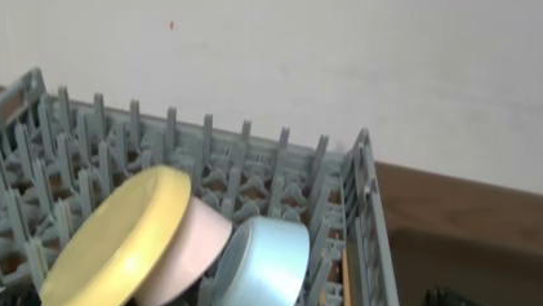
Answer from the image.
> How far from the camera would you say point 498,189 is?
70.8 cm.
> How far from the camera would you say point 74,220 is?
47.6 cm.
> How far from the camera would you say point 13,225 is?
41.1 cm.
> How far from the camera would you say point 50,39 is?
64.7 cm.
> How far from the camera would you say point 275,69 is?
64.1 cm.
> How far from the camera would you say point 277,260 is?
34.4 cm.
